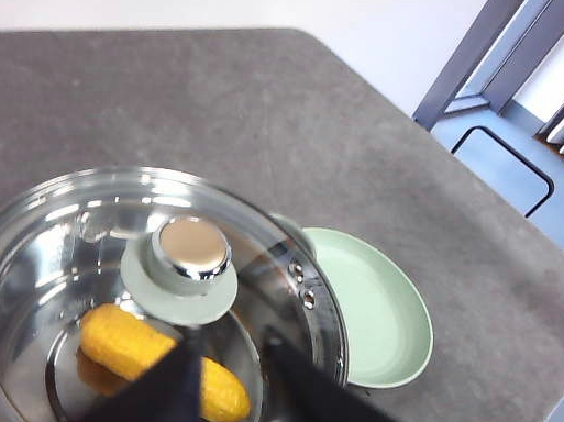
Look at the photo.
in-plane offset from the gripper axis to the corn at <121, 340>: Left 7.8cm; down 11.6cm.
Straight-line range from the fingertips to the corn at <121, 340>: 23.5cm.
